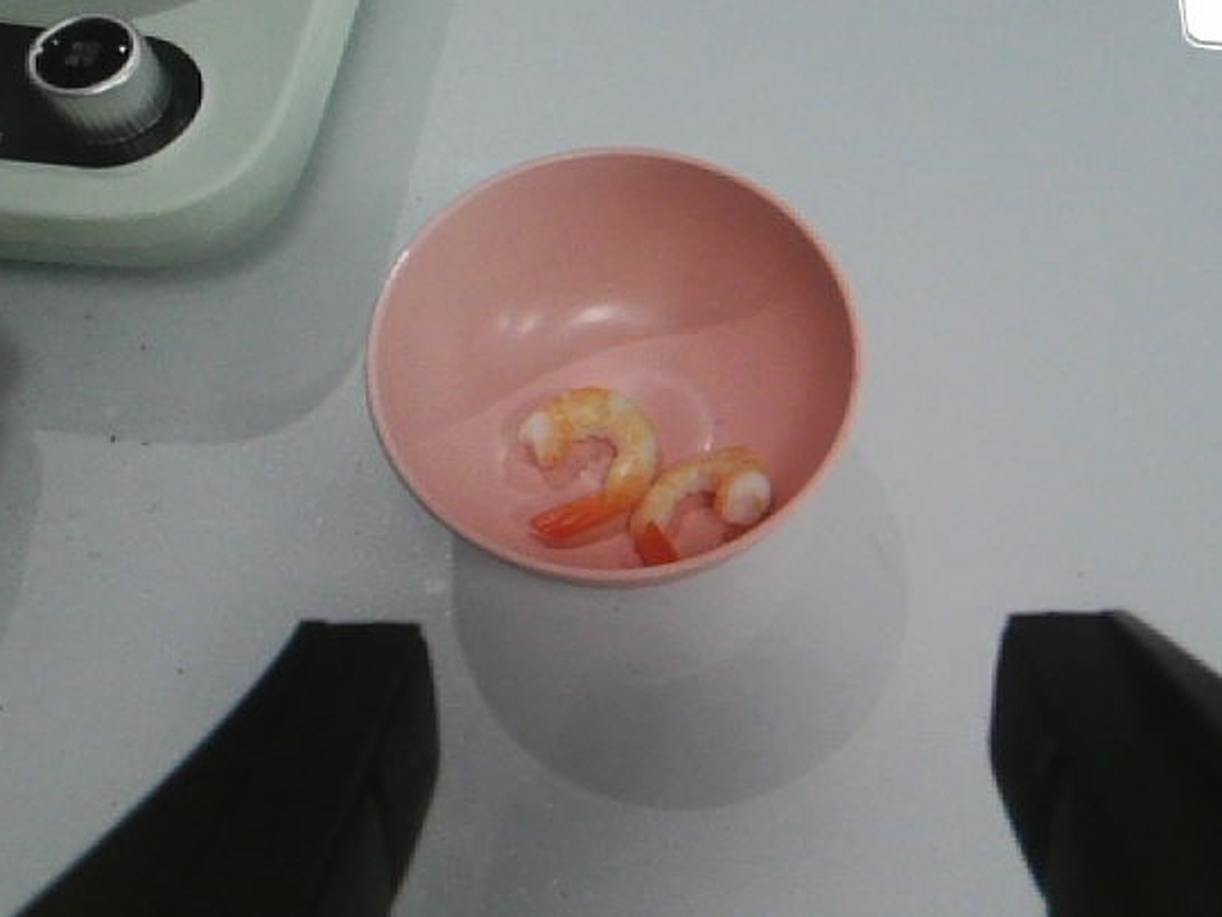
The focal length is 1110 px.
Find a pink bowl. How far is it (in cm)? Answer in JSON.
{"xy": [635, 272], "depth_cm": 35.3}
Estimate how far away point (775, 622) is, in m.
0.33
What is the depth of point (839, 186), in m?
0.40
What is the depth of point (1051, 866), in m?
0.10
